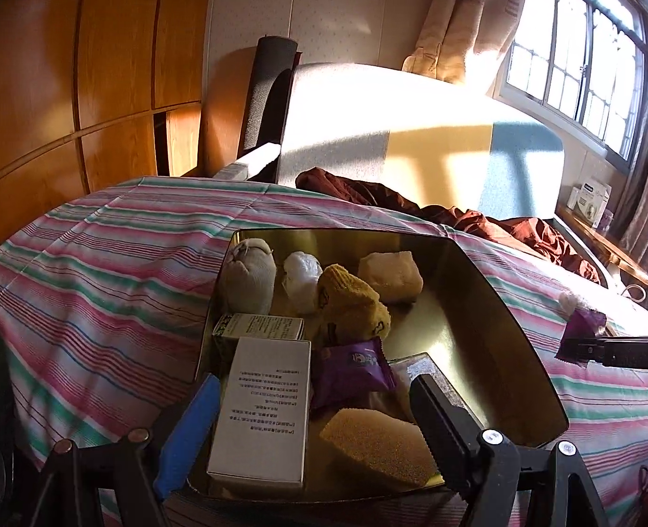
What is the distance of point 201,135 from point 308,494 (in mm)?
1506

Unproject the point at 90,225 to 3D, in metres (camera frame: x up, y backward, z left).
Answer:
(0.088, -0.415, 0.441)

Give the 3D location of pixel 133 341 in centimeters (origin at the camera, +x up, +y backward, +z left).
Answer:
(-7.1, -22.9, 18.5)

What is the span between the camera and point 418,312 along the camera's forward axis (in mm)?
312

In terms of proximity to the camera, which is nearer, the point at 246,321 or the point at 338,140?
the point at 246,321

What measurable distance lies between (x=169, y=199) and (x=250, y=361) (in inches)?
18.59

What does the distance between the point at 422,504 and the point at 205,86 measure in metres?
1.59

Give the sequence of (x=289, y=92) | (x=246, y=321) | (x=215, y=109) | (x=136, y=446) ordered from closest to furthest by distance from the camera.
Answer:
(x=136, y=446) < (x=246, y=321) < (x=289, y=92) < (x=215, y=109)

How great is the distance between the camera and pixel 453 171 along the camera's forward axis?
941 millimetres

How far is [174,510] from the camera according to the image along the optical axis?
0.12 m

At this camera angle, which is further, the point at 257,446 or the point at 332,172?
the point at 332,172

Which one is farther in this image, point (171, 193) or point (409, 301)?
point (171, 193)

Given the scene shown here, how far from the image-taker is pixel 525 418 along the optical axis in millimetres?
193

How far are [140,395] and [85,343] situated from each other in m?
0.10

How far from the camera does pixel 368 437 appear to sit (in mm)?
130

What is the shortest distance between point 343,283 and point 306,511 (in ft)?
0.58

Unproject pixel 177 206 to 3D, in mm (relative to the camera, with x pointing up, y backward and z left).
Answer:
(114, -487, 272)

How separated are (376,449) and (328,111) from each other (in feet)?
3.43

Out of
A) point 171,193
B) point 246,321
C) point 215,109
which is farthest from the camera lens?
point 215,109

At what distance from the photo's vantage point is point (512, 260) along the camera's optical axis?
1.530ft

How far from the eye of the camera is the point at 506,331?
24.5cm

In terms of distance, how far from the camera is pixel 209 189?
553 millimetres

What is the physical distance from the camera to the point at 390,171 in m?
0.98
